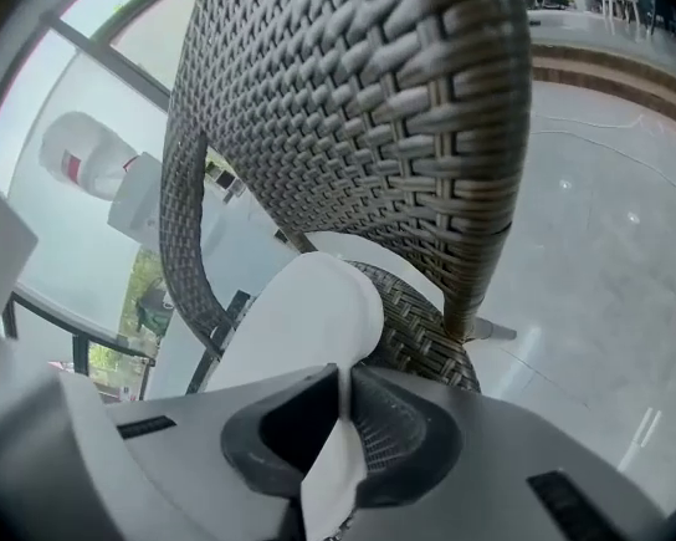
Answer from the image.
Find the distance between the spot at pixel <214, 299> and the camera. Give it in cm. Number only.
32.8
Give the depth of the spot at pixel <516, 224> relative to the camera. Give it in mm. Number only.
467
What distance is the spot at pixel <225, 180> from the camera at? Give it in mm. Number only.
937
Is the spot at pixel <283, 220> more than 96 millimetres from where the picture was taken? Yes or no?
Yes
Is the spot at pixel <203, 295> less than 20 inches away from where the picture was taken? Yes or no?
Yes
